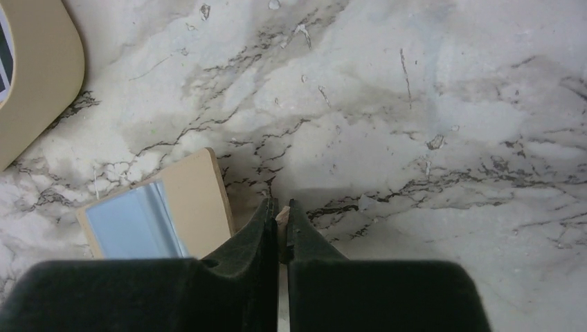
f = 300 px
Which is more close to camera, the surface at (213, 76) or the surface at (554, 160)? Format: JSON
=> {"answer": "surface at (554, 160)"}
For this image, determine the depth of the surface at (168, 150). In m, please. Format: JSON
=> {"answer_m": 0.190}
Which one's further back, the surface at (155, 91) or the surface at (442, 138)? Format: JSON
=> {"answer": "surface at (155, 91)"}
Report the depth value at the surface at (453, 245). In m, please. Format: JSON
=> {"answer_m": 0.141}
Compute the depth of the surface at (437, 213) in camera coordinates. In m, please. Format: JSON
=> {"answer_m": 0.141}
